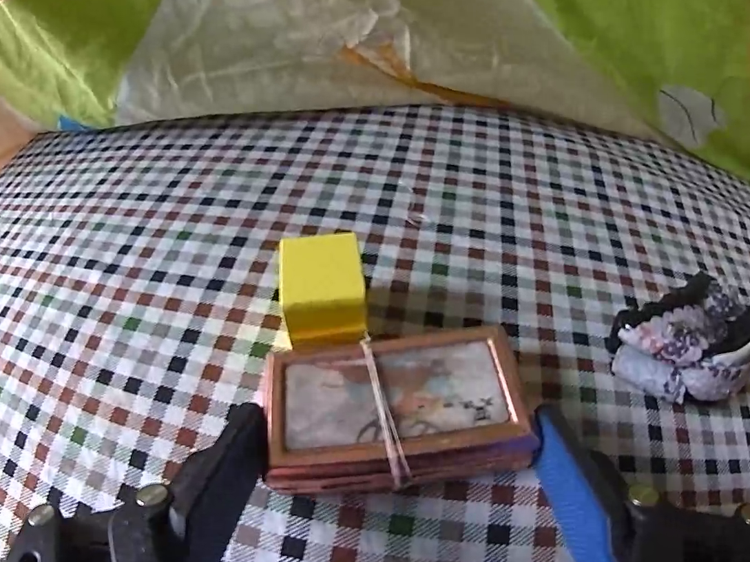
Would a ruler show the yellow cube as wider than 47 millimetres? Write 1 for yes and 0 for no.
0
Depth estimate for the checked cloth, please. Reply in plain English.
From the lens, the checked cloth is about 132 millimetres away.
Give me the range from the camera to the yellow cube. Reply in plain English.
The yellow cube has a depth from the camera of 117 millimetres.
